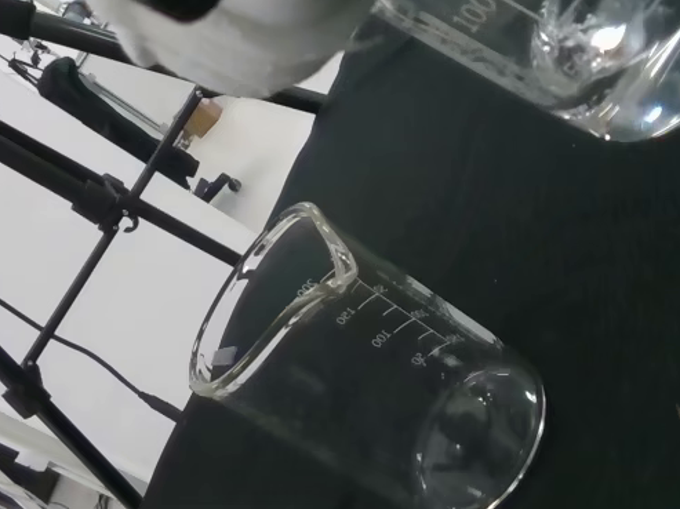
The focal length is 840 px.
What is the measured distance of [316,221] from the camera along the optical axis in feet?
0.850

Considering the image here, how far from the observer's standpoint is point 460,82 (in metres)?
0.479

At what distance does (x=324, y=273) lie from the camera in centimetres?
29.2

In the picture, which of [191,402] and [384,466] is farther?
[191,402]

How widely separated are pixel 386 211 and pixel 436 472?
19.7 centimetres

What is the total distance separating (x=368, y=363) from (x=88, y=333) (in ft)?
6.407

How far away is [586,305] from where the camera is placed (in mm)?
282

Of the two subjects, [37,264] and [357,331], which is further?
[37,264]

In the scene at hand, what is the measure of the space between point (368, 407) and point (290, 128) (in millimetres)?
4815

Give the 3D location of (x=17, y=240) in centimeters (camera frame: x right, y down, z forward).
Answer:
(-74.8, -3.2, 194.3)

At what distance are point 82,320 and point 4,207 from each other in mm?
339

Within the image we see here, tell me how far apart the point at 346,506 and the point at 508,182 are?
0.503 feet

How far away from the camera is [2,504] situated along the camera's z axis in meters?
3.002

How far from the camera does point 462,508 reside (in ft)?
0.890

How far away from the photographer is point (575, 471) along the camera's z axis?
0.245m

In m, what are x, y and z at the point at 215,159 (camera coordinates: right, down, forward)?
(-0.895, -0.689, 6.049)

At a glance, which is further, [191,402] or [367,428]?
[191,402]

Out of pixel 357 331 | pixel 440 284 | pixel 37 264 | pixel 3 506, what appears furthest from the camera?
pixel 3 506

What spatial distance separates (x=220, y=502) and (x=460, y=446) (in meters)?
0.181

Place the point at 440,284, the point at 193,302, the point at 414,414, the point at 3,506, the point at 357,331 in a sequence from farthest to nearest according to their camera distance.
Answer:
the point at 3,506
the point at 193,302
the point at 440,284
the point at 414,414
the point at 357,331

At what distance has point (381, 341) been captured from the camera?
253mm

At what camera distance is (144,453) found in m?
1.803

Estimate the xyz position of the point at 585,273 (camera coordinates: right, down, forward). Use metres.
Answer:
(0.084, 0.007, 0.292)
